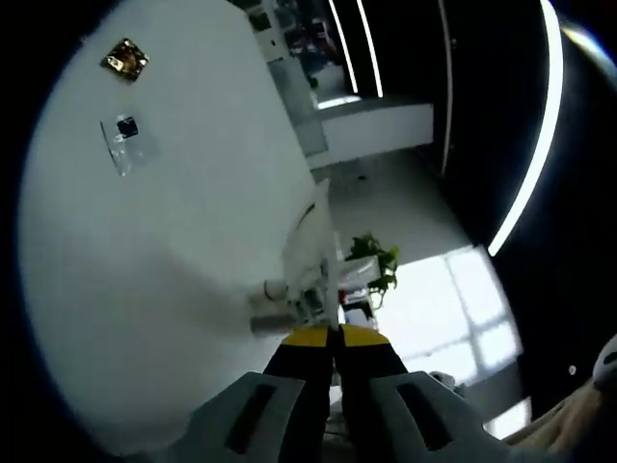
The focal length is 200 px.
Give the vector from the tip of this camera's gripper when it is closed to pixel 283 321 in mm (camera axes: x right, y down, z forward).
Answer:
(-56, 58, 119)

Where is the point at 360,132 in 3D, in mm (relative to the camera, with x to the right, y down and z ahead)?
(417, -1419, 2493)

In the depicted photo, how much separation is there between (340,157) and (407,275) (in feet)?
6.10

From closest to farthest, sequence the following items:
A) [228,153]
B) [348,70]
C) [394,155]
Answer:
[228,153] < [394,155] < [348,70]

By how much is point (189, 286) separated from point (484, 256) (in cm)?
304.5

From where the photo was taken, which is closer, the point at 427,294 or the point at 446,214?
the point at 427,294

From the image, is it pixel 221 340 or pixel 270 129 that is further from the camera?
pixel 270 129

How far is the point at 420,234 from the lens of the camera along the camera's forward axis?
101.11 inches

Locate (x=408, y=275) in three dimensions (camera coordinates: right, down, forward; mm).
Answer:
(963, 461, 2340)

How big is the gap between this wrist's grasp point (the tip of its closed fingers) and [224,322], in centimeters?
15.0

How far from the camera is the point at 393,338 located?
2.01 meters

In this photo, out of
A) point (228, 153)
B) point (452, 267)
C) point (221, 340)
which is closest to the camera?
point (221, 340)

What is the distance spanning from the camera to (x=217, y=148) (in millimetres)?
266

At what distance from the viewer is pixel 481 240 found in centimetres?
231.4

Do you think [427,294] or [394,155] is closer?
[427,294]

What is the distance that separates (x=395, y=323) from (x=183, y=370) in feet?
7.62

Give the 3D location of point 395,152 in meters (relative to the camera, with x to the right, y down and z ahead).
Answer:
(1.240, -1.578, 3.448)

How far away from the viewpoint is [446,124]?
2.17 meters

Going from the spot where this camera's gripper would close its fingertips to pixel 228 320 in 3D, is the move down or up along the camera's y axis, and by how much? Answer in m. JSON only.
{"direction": "down", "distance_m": 0.049}

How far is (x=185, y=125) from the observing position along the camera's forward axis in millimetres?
189

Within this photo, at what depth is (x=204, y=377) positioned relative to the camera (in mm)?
137

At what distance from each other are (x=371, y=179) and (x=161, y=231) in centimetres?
328.8

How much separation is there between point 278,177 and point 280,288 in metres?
0.39

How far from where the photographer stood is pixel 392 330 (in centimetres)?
205.5

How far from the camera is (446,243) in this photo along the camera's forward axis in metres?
2.43

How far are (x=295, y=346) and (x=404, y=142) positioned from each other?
313.0 centimetres

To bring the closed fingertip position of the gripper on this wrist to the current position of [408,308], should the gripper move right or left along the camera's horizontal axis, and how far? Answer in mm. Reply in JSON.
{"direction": "right", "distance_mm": 915}
